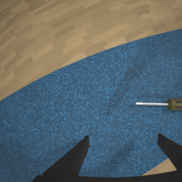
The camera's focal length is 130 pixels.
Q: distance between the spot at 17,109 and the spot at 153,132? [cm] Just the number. 23.3
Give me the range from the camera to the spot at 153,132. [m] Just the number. 0.185
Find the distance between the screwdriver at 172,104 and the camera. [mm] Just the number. 174
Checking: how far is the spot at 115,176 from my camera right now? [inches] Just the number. 6.8
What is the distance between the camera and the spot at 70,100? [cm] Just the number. 19.8
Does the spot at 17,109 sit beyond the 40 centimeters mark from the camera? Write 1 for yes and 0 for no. 0
